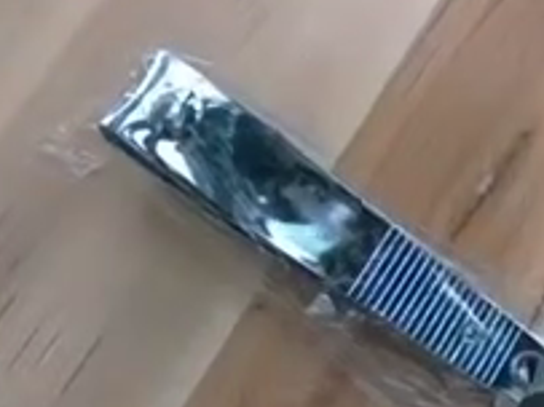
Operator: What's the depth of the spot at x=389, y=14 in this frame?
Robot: I'd say 15.3cm.
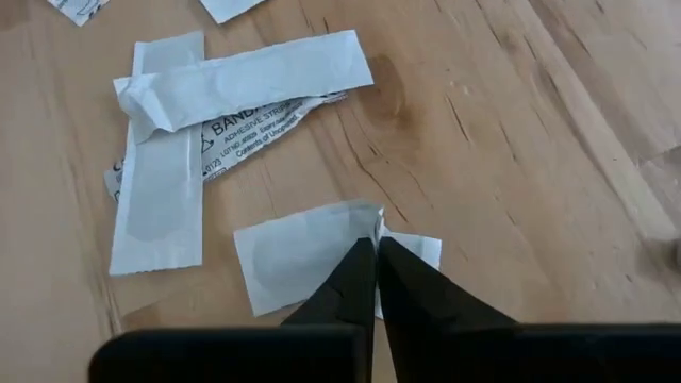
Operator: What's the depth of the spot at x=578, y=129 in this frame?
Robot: I'd say 10.7cm.
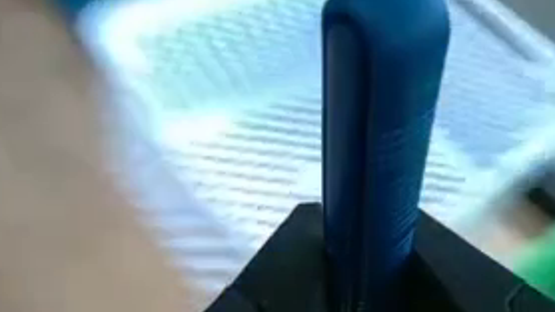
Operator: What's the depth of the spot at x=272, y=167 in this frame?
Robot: I'd say 33.3cm.
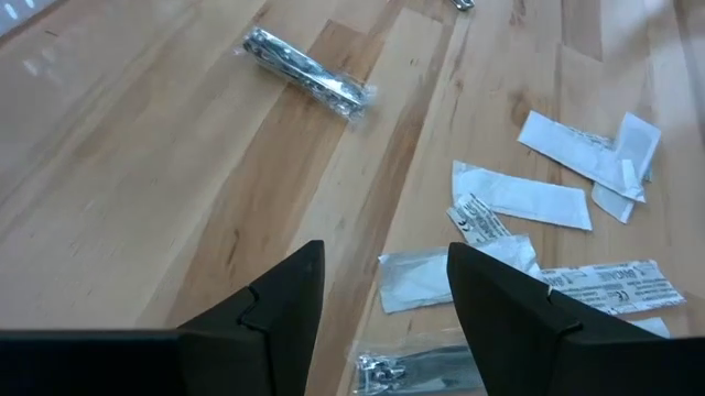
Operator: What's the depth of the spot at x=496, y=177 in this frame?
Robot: I'd say 22.0cm.
